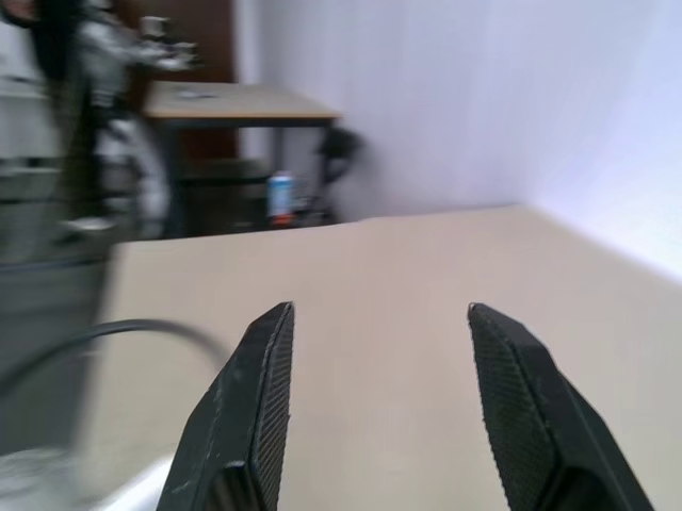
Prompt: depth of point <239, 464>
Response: I'd estimate 6.0 cm.

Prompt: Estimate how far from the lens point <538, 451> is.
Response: Roughly 6.6 cm from the viewpoint.

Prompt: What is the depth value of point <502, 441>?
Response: Maybe 7.9 cm.

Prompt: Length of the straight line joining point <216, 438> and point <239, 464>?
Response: That's roughly 0.6 cm.

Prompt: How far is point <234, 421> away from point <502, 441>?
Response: ~5.0 cm

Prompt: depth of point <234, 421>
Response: Maybe 6.6 cm.

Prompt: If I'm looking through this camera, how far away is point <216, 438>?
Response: That's 6.4 cm.

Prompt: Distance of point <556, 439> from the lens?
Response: The depth is 6.3 cm.

